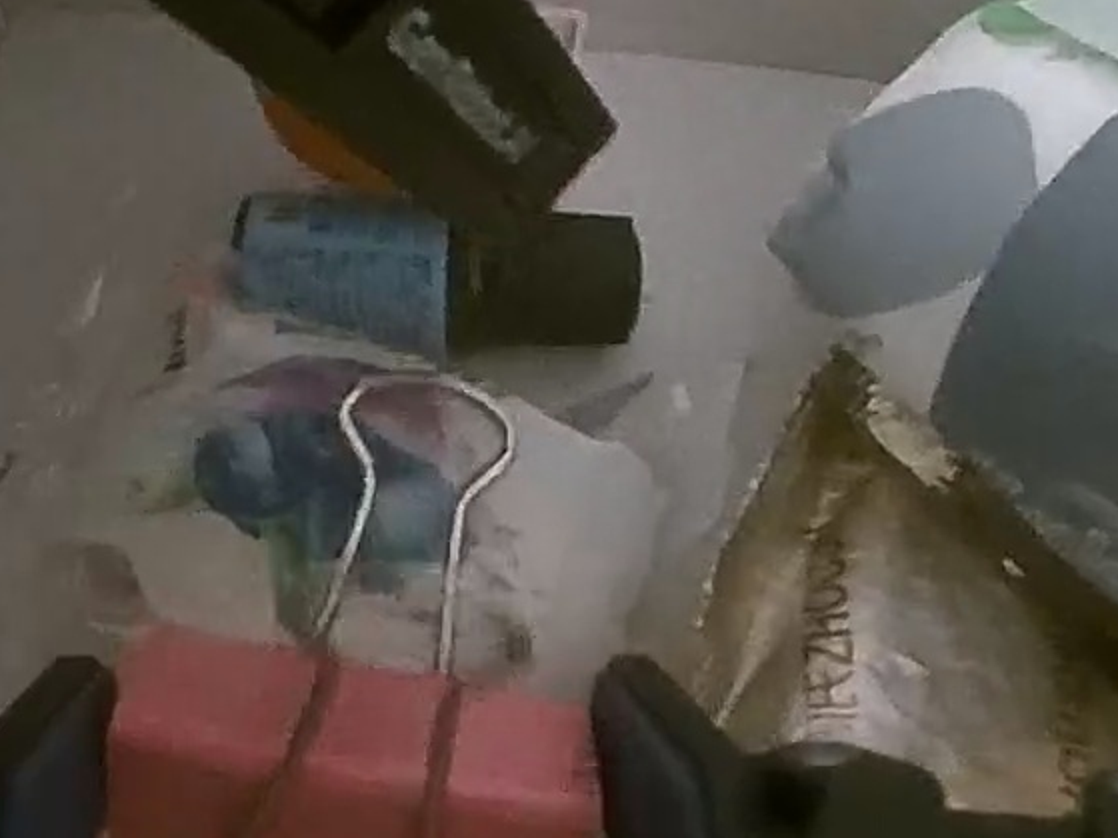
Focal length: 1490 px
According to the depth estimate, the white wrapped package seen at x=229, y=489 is 7.0 in from the camera.
